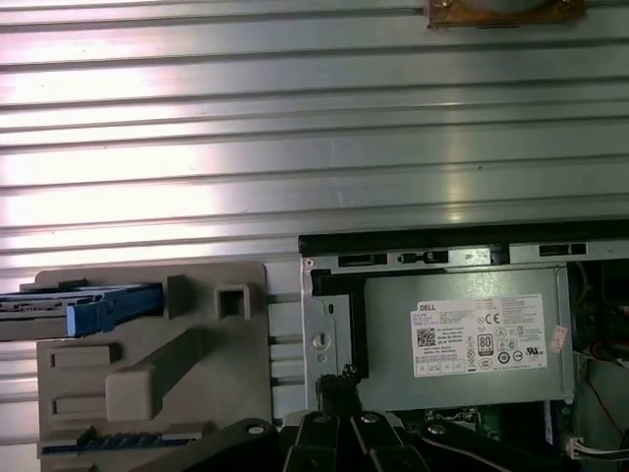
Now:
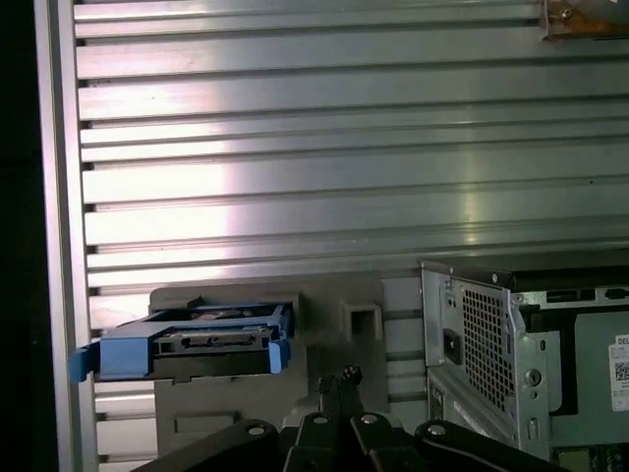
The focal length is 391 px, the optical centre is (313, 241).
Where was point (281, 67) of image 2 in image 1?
[171, 56]
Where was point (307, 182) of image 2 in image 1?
[194, 167]
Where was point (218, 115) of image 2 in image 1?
[110, 103]
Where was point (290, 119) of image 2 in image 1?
[179, 106]
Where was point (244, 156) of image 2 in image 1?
[135, 142]
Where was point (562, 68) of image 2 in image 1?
[449, 55]
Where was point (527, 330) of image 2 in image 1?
[314, 294]
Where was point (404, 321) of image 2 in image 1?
[287, 304]
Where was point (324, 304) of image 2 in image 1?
[208, 286]
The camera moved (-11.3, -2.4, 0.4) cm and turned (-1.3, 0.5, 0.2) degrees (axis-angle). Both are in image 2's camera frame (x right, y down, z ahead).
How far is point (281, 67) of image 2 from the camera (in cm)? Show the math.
Same point in image 1: (171, 56)
Lens distortion: small
With the camera's turn undone = (171, 56) rotated by (1.3, -0.5, -0.2) degrees = (165, 45)
Disparity in x = 165 − 281 = -116 px
Pixels from centre = 165 − 313 = -148 px
Depth = (focal length × move right − pixels from centre × move ahead) ÷ disparity = (391 × (-11.3) − (-148) × 0.4) ÷ (-116) = (-4418.3 − (-59.2)) ÷ (-116) = -4359.1 ÷ (-116) = 37.6 cm
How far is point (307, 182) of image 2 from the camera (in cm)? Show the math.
Same point in image 1: (194, 167)
Lens distortion: small
With the camera's turn undone = (194, 167) rotated by (1.3, -0.5, -0.2) degrees = (189, 158)
Disparity in x = 189 − 307 = -118 px
Pixels from centre = 189 − 313 = -124 px
Depth = (focal length × move right − pixels from centre × move ahead) ÷ disparity = (391 × (-11.3) − (-124) × 0.4) ÷ (-118) = (-4418.3 − (-49.6)) ÷ (-118) = -4368.7 ÷ (-118) = 37.0 cm
